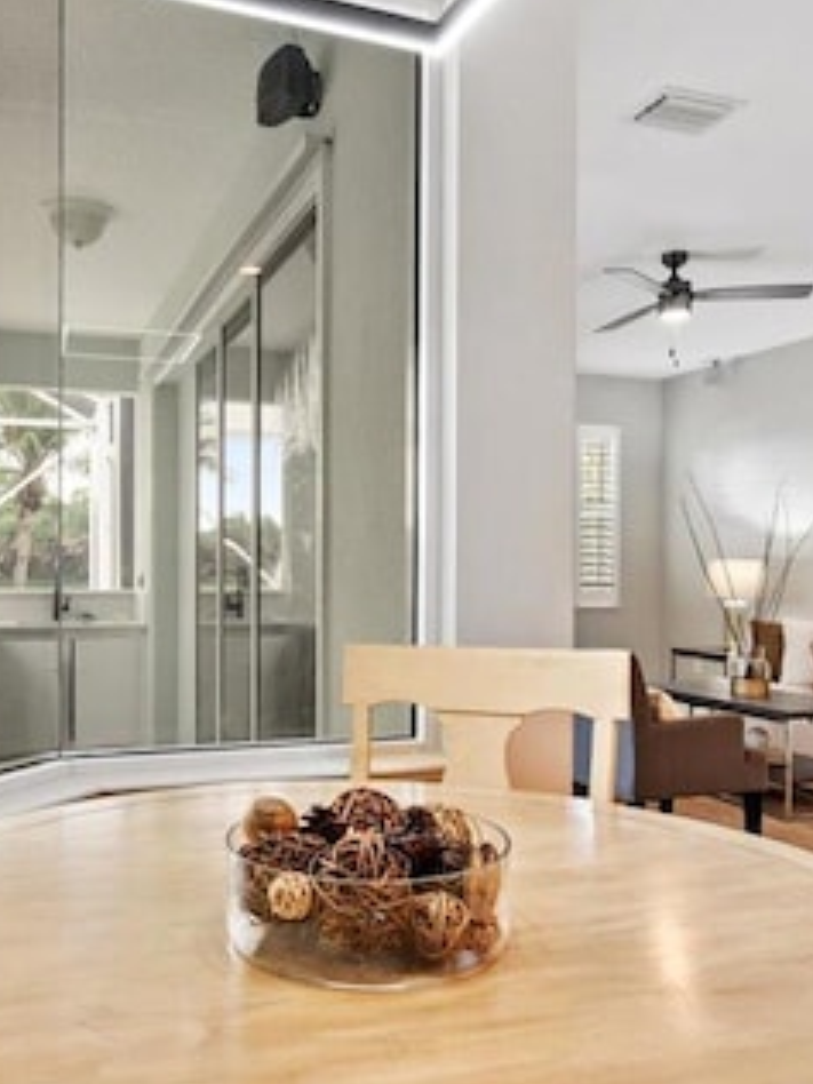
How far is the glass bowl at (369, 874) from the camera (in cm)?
88.7
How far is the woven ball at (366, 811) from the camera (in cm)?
99.4
